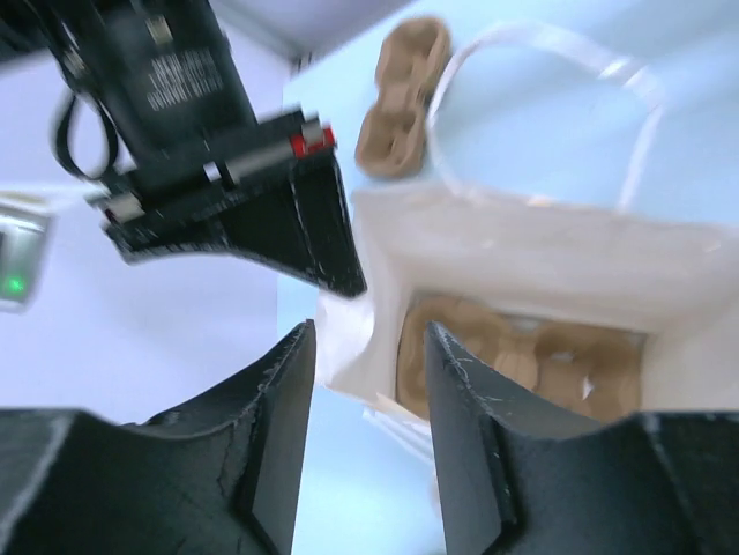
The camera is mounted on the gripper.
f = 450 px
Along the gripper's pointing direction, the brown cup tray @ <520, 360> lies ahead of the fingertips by 4.9 inches.
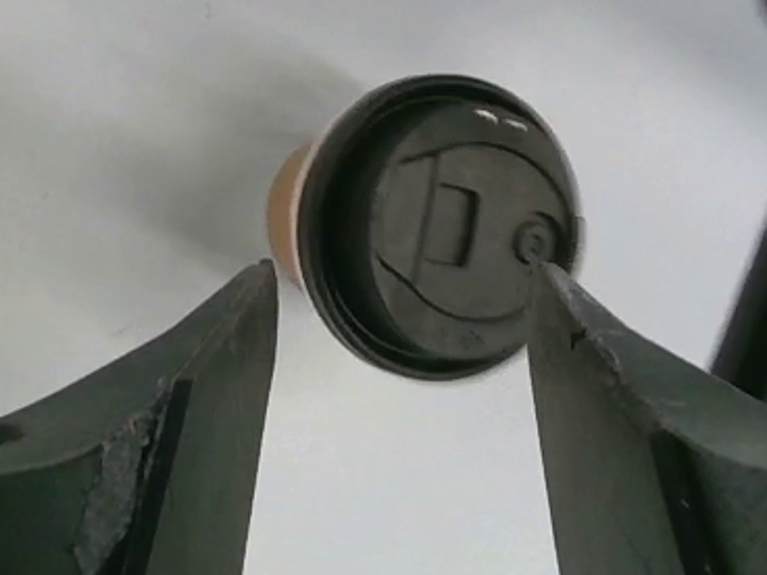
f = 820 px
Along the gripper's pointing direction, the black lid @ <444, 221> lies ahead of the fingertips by 2.1 inches.
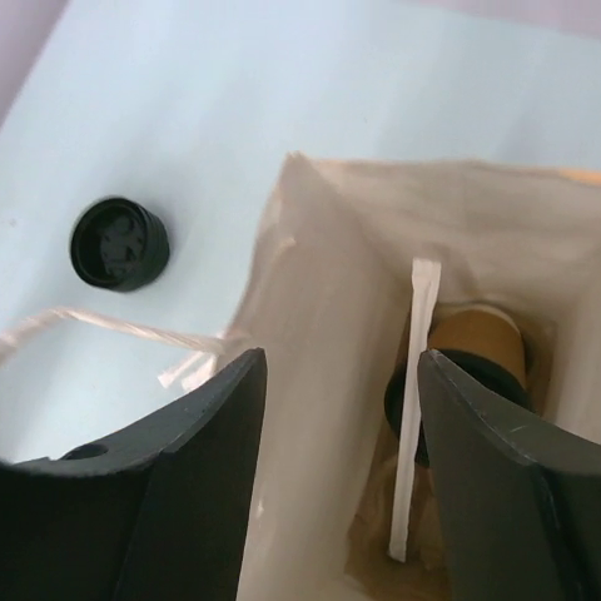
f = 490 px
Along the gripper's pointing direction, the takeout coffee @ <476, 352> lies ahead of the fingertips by 2.8 inches.
